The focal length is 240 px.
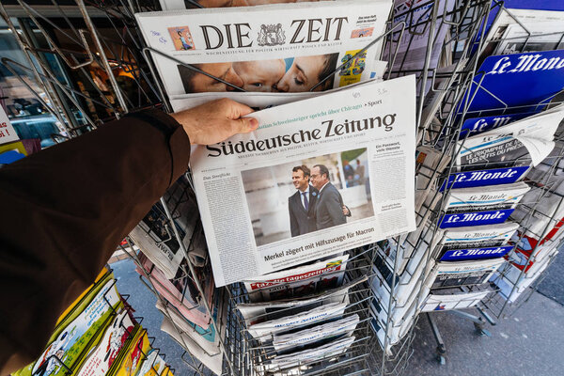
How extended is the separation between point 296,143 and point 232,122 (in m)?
0.12

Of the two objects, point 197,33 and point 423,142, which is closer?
point 197,33

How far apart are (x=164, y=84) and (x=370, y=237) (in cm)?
46

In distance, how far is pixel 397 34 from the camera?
25.0 inches

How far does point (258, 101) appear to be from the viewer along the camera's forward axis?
40 cm

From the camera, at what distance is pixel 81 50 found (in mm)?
740

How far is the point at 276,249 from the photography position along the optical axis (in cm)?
45

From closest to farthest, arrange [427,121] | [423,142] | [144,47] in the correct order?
[144,47], [427,121], [423,142]

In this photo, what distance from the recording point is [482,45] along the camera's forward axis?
378mm

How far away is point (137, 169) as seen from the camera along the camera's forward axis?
28 centimetres

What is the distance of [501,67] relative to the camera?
44cm

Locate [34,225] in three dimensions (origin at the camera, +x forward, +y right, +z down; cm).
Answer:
(21, -22, 3)

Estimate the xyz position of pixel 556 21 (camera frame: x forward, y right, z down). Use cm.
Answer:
(47, 55, -33)

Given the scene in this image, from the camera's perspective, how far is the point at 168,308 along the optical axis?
1.66ft

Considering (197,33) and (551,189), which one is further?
(551,189)

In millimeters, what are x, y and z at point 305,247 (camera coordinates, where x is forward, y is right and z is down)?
(466, 47, 118)

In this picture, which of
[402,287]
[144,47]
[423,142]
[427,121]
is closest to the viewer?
[144,47]

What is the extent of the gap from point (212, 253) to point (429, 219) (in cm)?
53

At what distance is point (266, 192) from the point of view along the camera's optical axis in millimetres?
432

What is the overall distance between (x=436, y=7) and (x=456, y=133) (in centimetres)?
22

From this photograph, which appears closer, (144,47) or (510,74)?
(144,47)

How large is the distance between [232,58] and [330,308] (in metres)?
0.56

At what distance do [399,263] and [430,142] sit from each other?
0.33 meters
